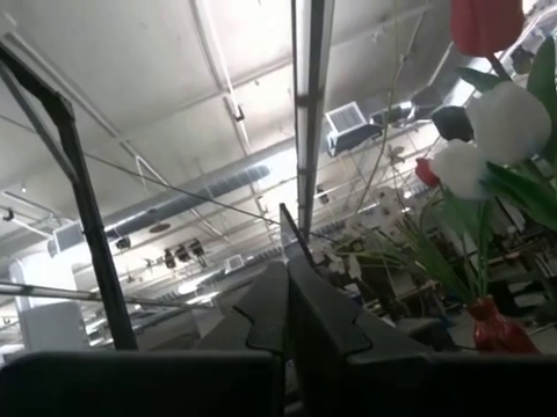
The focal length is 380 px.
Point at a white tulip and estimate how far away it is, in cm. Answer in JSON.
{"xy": [507, 114], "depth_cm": 20.9}
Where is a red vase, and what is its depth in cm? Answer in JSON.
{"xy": [499, 336], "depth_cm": 44.9}
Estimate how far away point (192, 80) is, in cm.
303.9
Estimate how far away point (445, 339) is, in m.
1.355
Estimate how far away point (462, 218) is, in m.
0.509
